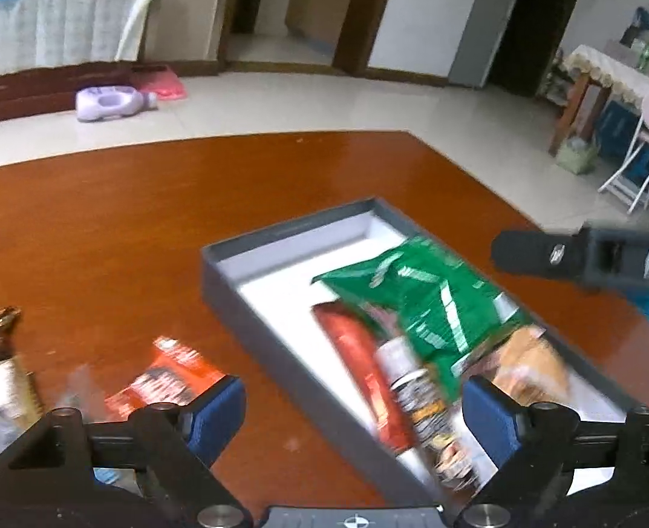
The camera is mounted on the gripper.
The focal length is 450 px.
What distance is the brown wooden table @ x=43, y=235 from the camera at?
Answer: It's 31.3 centimetres away.
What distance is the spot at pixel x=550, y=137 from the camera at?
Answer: It's 290.0 centimetres away.
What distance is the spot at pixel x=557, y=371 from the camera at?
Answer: It's 24.9 centimetres away.
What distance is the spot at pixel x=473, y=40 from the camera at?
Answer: It's 303.6 centimetres away.
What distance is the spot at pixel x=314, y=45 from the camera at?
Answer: It's 317.1 centimetres away.
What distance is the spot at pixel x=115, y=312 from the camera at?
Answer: It's 27.6 centimetres away.
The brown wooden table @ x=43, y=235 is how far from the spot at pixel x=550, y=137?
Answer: 330.1 centimetres
